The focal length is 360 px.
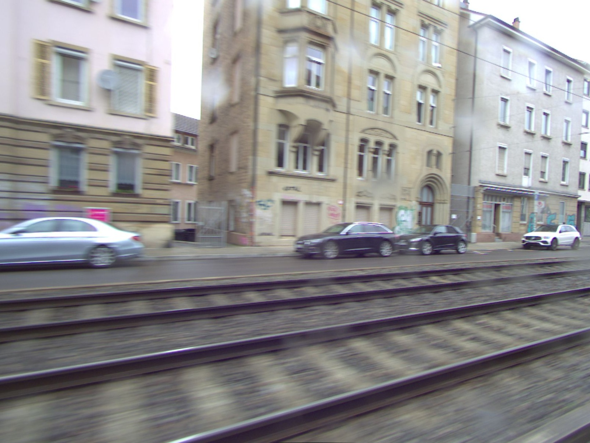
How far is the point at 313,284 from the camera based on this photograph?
25.3 ft

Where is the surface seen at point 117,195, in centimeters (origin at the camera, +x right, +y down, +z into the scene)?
(-683, -96, 1443)

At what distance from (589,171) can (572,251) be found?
29.2 metres

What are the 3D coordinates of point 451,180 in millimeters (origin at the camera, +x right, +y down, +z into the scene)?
(11661, -2955, 26474)

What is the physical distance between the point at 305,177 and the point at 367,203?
14.5ft

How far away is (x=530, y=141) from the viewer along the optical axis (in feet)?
91.1

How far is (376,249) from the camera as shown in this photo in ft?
51.0

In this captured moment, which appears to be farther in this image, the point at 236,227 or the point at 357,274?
the point at 236,227

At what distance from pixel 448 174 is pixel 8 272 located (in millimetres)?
22518

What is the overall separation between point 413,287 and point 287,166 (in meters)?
11.5

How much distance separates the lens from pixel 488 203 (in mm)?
25682

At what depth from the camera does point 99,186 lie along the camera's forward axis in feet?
46.5

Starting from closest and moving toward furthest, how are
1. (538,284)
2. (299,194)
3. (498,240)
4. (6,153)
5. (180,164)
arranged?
1. (538,284)
2. (6,153)
3. (299,194)
4. (498,240)
5. (180,164)

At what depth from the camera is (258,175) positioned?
1701cm

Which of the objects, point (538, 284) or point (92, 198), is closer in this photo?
point (538, 284)

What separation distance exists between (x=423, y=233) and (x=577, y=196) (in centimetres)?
2815

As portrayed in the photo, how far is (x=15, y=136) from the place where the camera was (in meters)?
13.0

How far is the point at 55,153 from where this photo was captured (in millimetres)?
13813

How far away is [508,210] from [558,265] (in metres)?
17.0

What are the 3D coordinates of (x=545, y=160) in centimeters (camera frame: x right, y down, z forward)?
(2078, -489, 2897)

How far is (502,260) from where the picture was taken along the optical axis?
476 inches

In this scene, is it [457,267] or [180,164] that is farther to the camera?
[180,164]

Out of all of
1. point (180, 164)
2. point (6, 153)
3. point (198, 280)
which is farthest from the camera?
point (180, 164)
